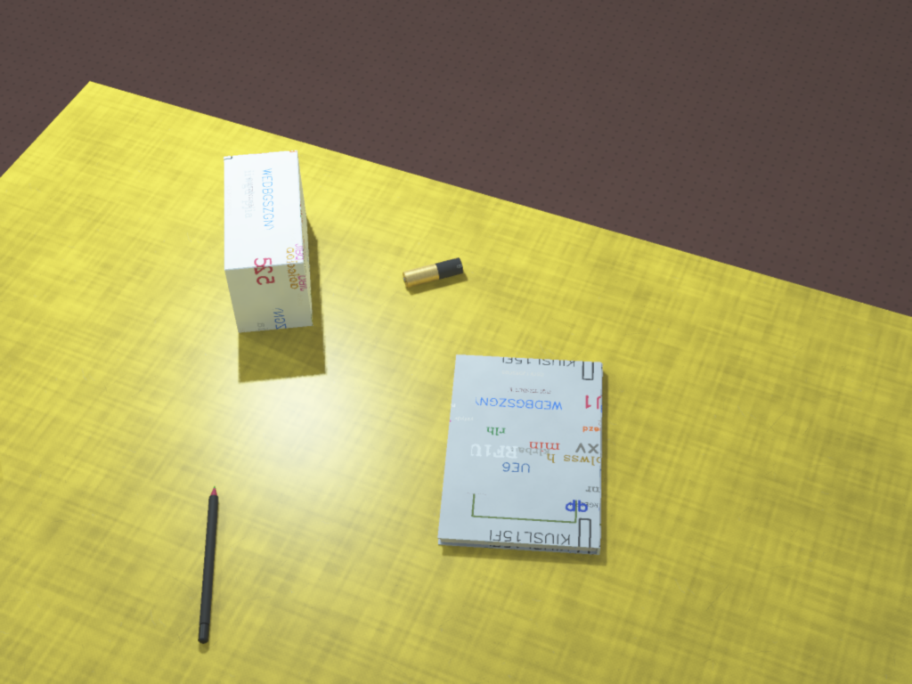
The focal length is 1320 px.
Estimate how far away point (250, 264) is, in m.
1.030
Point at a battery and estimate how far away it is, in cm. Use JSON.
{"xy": [433, 272], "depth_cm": 111.0}
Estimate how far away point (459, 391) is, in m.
1.033
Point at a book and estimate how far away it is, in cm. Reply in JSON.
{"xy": [524, 455], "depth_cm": 99.4}
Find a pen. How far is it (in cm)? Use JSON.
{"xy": [208, 568], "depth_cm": 93.8}
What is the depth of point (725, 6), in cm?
257.6
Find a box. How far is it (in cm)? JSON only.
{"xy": [266, 241], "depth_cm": 104.6}
